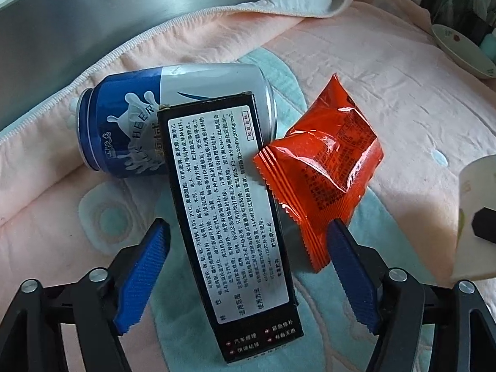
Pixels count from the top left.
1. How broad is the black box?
1.6 in
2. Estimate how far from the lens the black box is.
4.2 in
